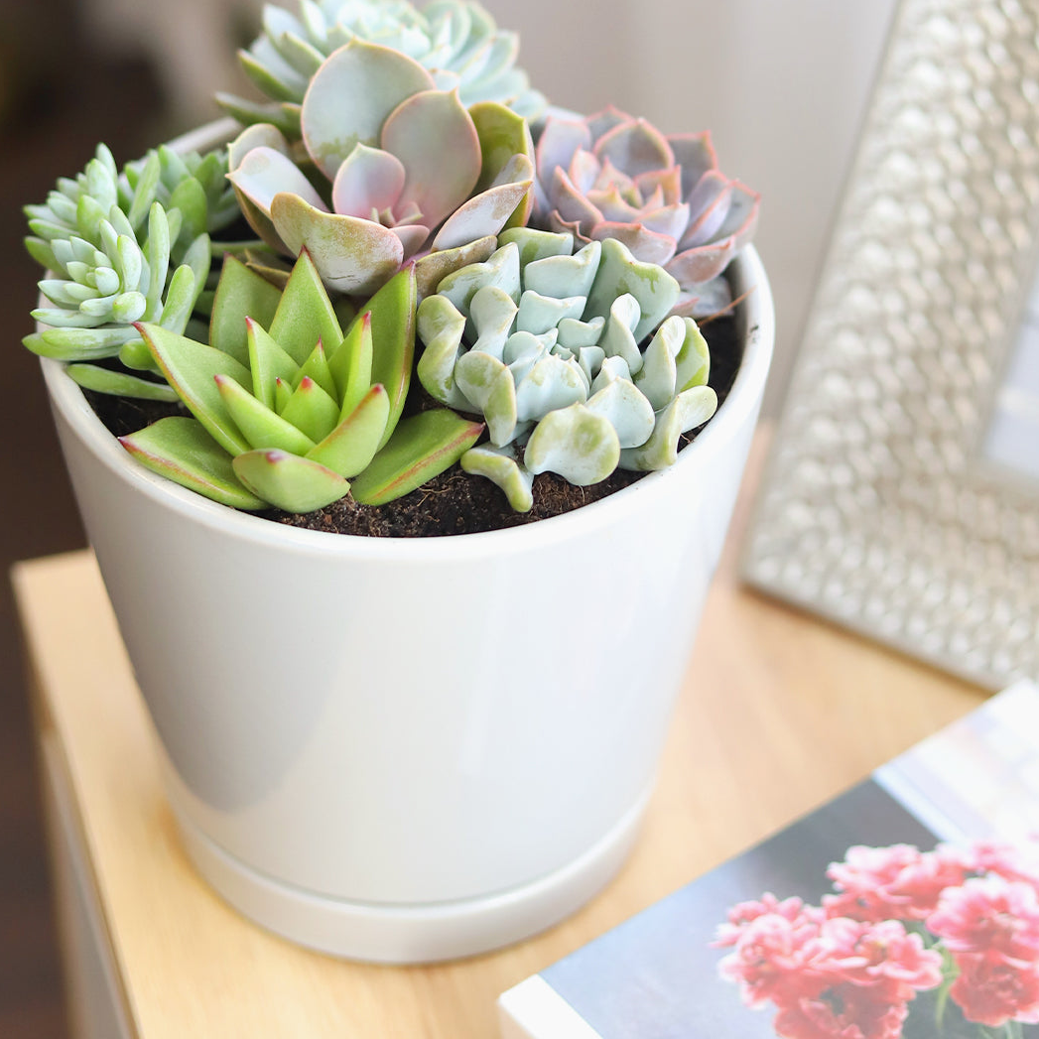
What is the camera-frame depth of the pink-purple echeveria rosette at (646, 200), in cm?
42.6
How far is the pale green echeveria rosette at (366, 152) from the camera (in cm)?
40.1
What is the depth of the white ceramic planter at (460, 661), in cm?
39.4
